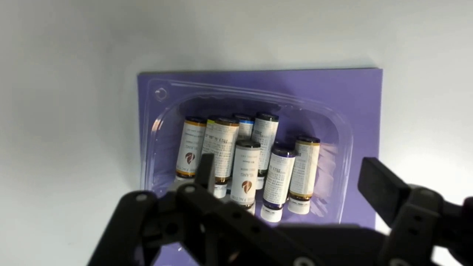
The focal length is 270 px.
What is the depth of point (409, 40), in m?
0.27
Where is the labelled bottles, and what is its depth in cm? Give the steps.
Location: (245, 173)
Opposite edges: (232, 173), (257, 175)
Apparent size = √((257 − 232)² + (175 − 173)²) = 25 px
Real size ≈ 2.4 cm
Depth = focal length × real size ÷ apparent size = 270 × 2.4 ÷ 25 = 25.9 cm
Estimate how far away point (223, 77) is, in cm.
29.1
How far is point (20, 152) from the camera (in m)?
0.33
